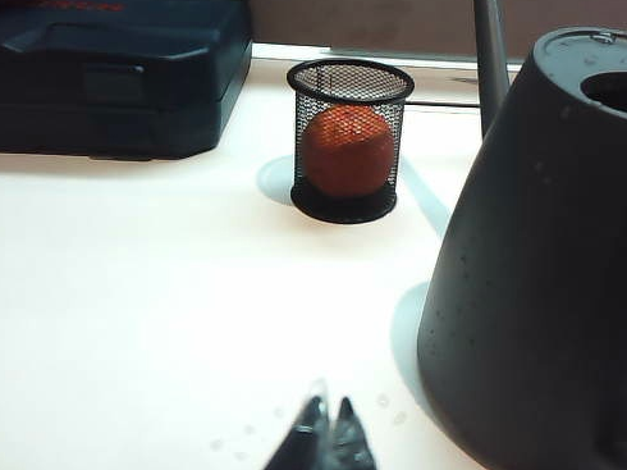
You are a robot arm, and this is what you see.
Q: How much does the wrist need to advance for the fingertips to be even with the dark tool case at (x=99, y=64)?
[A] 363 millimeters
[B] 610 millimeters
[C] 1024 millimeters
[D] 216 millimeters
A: A
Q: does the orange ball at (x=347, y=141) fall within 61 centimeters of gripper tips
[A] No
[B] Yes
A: B
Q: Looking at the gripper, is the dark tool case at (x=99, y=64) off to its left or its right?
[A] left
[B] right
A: A
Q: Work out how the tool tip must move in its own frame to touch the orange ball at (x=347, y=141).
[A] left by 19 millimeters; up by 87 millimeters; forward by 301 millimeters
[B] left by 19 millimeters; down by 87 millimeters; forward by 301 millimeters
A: B
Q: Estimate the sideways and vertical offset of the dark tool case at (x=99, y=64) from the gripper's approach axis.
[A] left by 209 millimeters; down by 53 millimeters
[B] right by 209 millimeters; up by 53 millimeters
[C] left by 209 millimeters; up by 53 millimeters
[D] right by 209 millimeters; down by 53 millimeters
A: A
